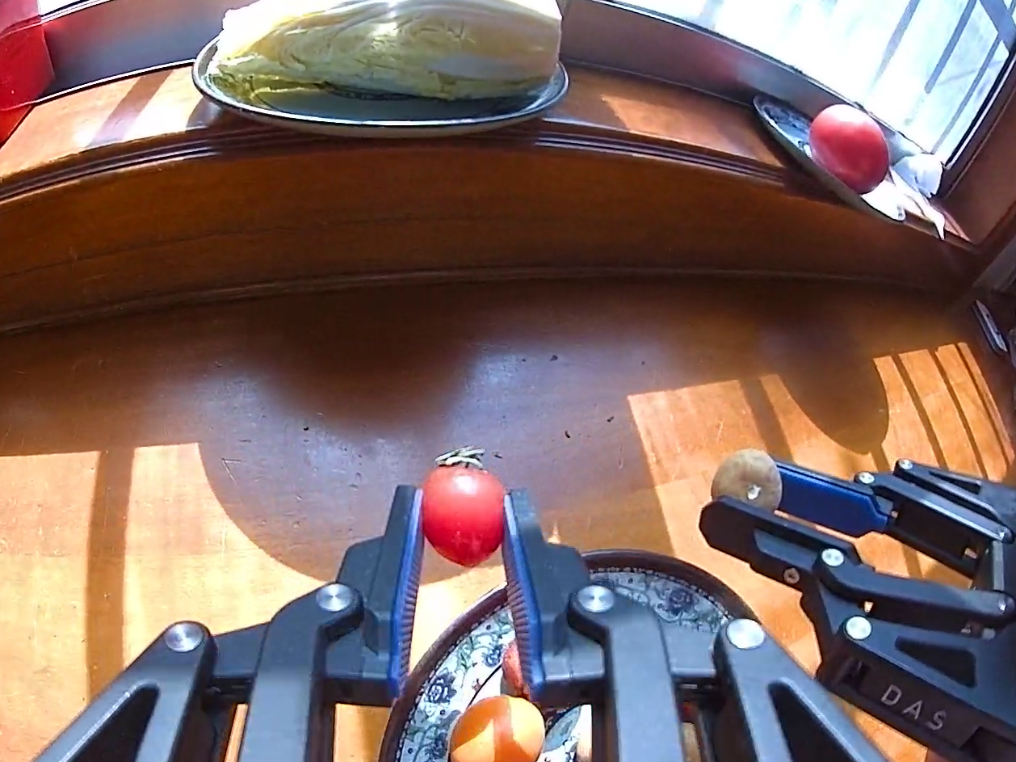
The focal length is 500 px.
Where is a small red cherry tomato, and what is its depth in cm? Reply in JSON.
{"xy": [461, 511], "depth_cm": 11.1}
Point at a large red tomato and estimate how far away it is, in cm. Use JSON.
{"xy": [847, 142], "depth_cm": 22.4}
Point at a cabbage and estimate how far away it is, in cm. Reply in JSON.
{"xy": [426, 33], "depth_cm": 15.3}
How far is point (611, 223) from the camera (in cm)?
26.2
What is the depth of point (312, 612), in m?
0.074
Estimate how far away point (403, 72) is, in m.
0.167
